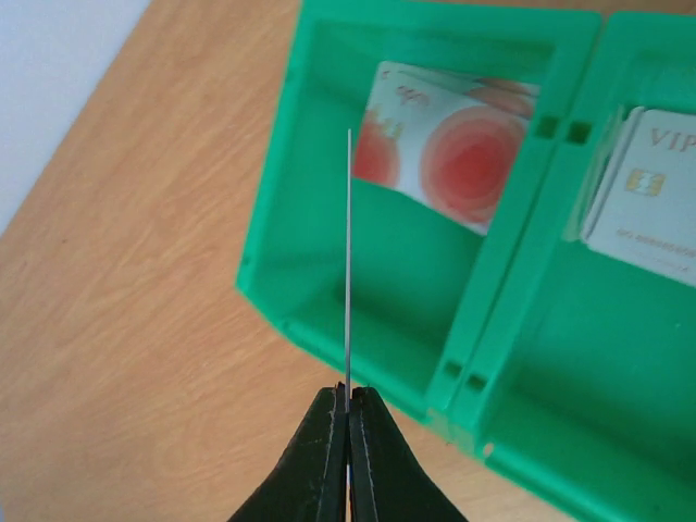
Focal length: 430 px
**Which is nearer to the camera, would you say: pixel 35,326 or pixel 168,282? Answer in a sentence.**
Pixel 168,282 is nearer.

**Estimate the camera's range to pixel 126,234. (Unit: millimeters) Tell me briefly.**
410 millimetres, roughly.

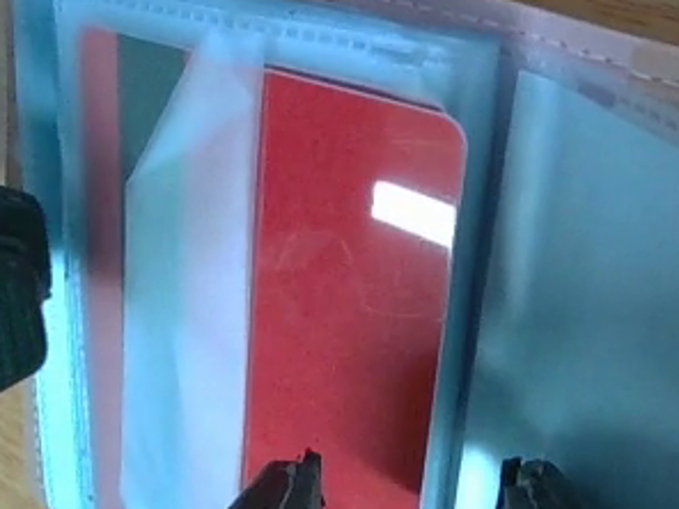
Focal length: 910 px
**Estimate the camera's range to pixel 322,283. (Unit: millimeters) Tell me briefly.**
105 millimetres, roughly.

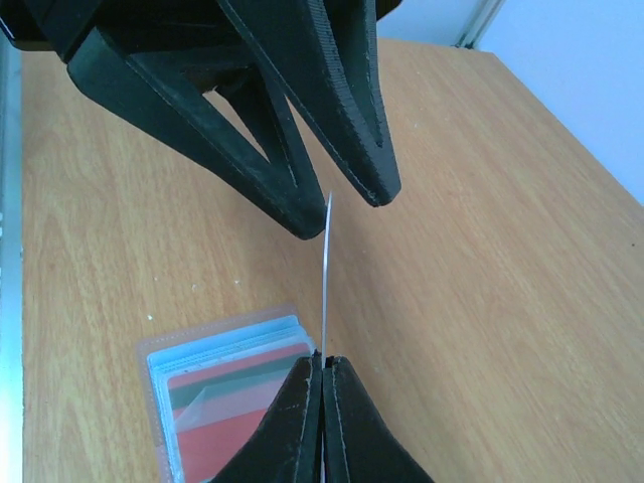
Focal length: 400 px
**Estimate the camera's range to pixel 79,183. (Unit: millimeters) Tell me briefly.**
287 millimetres, roughly.

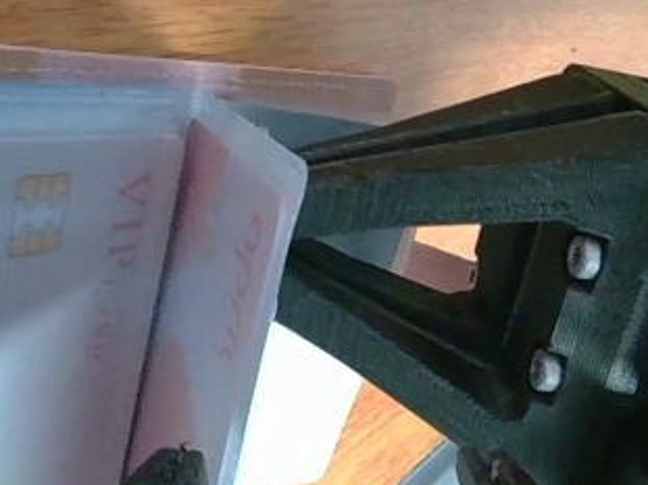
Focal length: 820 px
**Estimate the camera's range to pixel 169,75. (Unit: millimeters) Tell me briefly.**
135 millimetres, roughly.

